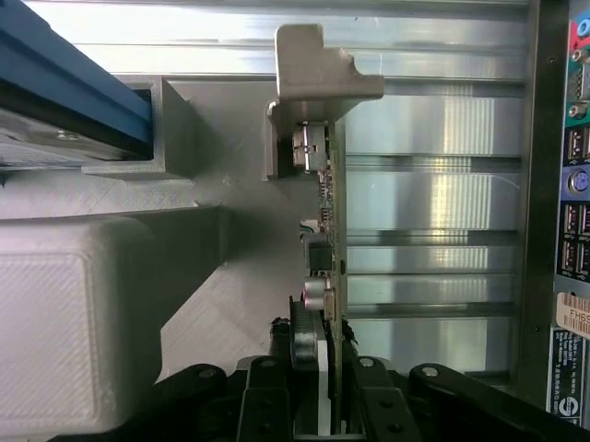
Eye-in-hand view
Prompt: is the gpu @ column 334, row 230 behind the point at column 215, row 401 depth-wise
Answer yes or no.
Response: Yes

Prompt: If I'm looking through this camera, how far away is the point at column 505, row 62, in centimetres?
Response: It's roughly 18.8 centimetres from the lens.

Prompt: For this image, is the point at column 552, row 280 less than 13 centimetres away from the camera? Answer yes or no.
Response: No

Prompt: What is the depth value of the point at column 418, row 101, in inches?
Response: Approximately 7.5 inches.

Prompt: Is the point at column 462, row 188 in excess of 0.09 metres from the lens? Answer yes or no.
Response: Yes

